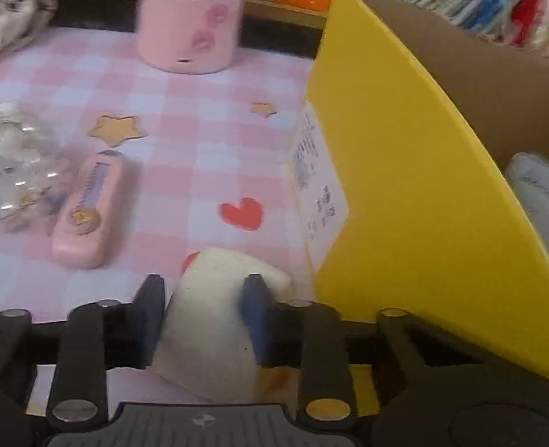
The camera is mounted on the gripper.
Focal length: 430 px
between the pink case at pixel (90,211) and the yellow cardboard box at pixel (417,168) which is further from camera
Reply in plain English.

Comparing the pink case at pixel (90,211) with the yellow cardboard box at pixel (417,168), the object at greater depth is the pink case.

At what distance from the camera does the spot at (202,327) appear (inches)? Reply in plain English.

The spot at (202,327) has a depth from the camera of 4.8 in.

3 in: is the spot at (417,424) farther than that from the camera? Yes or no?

No

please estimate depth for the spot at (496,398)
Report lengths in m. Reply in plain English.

From the viewpoint of this photo, the spot at (496,398) is 0.061 m away.

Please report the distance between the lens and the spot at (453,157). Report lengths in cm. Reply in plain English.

The z-distance from the camera to the spot at (453,157) is 11.2 cm.

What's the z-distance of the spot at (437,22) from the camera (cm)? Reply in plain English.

The distance between the lens and the spot at (437,22) is 21.2 cm.

